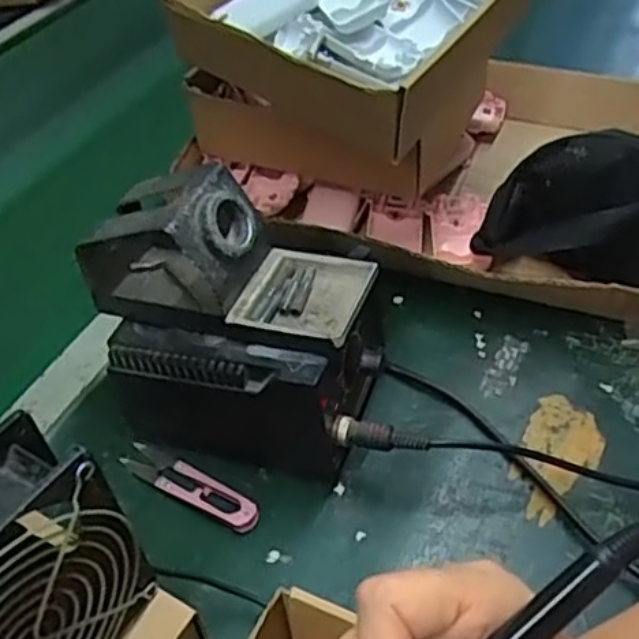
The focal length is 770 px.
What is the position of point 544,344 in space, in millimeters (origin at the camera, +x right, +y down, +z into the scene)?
(164, 19, 558)

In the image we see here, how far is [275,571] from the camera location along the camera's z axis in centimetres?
44.0

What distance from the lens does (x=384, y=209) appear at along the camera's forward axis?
0.672m

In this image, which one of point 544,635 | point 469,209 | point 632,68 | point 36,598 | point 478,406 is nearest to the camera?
point 544,635

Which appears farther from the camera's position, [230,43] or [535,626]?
[230,43]

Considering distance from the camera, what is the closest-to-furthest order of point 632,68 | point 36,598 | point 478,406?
point 36,598
point 478,406
point 632,68

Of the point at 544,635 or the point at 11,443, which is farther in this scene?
the point at 11,443

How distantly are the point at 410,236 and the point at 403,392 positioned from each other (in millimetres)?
164

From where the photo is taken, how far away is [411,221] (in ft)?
2.154

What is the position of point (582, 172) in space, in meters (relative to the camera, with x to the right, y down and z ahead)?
(0.188, -0.105, 0.549)

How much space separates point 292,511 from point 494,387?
0.545 ft

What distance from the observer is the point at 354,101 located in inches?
20.67

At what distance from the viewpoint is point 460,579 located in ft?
0.814

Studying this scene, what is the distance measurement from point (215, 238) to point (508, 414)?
23.0cm

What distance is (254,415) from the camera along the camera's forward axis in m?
0.488

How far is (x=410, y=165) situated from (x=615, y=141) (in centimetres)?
14.8

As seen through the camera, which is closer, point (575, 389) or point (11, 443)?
point (11, 443)

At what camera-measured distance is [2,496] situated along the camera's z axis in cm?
29.2

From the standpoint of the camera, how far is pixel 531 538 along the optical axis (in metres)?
0.448

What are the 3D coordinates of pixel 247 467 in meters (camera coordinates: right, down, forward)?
(-0.045, 0.094, 0.491)

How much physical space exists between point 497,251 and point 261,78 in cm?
21.4

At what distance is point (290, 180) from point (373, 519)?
0.321 metres

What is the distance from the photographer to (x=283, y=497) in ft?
1.570
